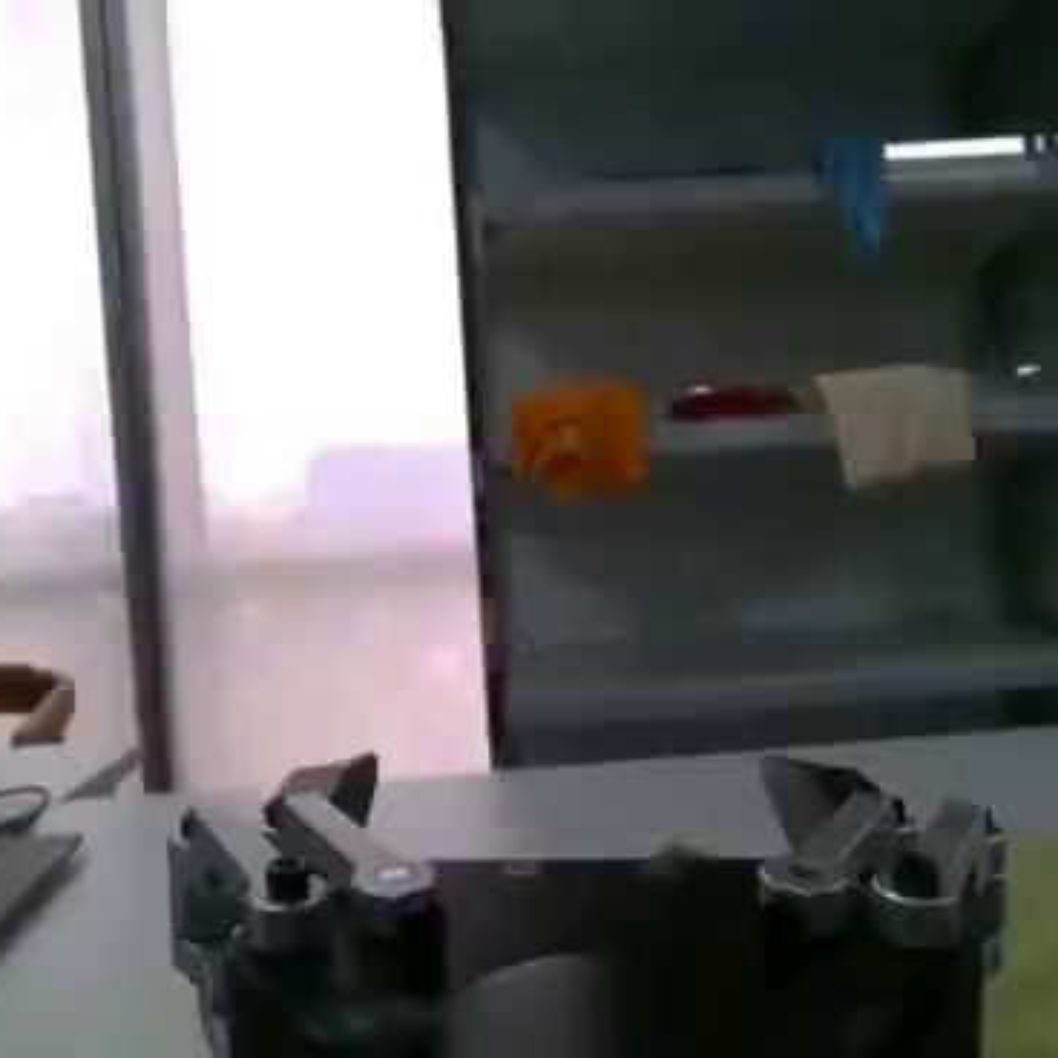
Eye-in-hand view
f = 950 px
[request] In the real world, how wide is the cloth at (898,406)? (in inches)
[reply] 7.8
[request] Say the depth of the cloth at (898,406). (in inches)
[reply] 51.4
